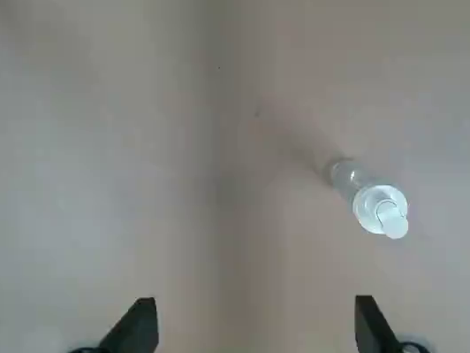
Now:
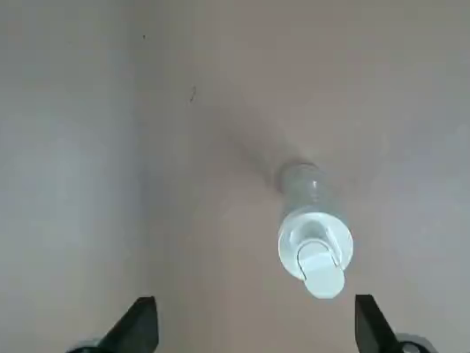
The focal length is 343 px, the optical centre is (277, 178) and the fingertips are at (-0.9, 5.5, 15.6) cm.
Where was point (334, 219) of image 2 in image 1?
[394, 189]
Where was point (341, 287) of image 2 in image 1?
[407, 229]
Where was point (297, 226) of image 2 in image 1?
[369, 196]
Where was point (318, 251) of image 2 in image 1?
[389, 207]
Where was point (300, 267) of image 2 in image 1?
[379, 219]
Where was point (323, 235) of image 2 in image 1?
[390, 198]
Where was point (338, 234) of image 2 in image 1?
[398, 198]
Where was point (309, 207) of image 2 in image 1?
[372, 184]
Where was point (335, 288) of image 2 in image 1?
[403, 230]
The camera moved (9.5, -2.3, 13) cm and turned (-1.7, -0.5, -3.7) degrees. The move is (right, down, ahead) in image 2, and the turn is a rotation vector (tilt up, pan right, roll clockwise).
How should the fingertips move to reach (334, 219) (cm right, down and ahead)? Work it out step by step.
Same point in image 1: (394, 189)
Lens distortion: small
With the camera's turn undone = (394, 189) rotated by (1.7, 0.5, 3.7) degrees = (397, 186)
Parallax in x = 397 - 334 = 63 px
Pixels from centre = 397 - 277 = 120 px
Depth = (focal length * move right - pixels from centre * move ahead) / parallax = (343 * 9.5 - 120 * 13) / 63 = (3258.5 - 1560) / 63 = 1698.5 / 63 = 27.0 cm
Right of the camera = (x - centre x) * depth / focal length = (334 - 277) * 27.0 / 343 = 4.5 cm
Down from the camera = (y - centre y) * depth / focal length = (219 - 178) * 27.0 / 343 = 3.2 cm
From the fingertips = (right, down, depth) - fingertips = (4.5, 3.2, 27.0) - (-0.9, 5.5, 15.6) = (5.4, -2.3, 11.4) cm
If I closed now, would that point be between the fingertips? no
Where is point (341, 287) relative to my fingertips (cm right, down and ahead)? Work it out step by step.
Same point in image 1: (407, 229)
Lens distortion: small
With the camera's turn undone = (407, 229) rotated by (1.7, 0.5, 3.7) degrees = (407, 227)
Parallax in x = 407 - 341 = 66 px
Pixels from centre = 407 - 277 = 130 px
Depth = (focal length * move right - pixels from centre * move ahead) / parallax = (343 * 9.5 - 130 * 13) / 66 = (3258.5 - 1690) / 66 = 1568.5 / 66 = 23.8 cm
Right of the camera = (x - centre x) * depth / focal length = (341 - 277) * 23.8 / 343 = 4.4 cm
Down from the camera = (y - centre y) * depth / focal length = (287 - 178) * 23.8 / 343 = 7.6 cm
From the fingertips = (right, down, depth) - fingertips = (4.4, 7.6, 23.8) - (-0.9, 5.5, 15.6) = (5.3, 2.1, 8.2) cm
If I closed now, would that point be between the fingertips? no
